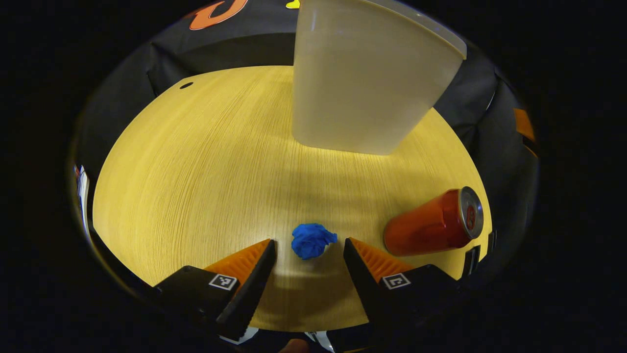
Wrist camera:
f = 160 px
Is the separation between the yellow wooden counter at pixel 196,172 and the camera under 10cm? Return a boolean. false
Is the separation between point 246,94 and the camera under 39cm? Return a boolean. true
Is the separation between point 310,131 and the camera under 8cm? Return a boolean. false
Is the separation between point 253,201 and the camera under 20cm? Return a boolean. true
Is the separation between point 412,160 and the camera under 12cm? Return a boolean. false
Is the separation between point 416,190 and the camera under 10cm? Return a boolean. false
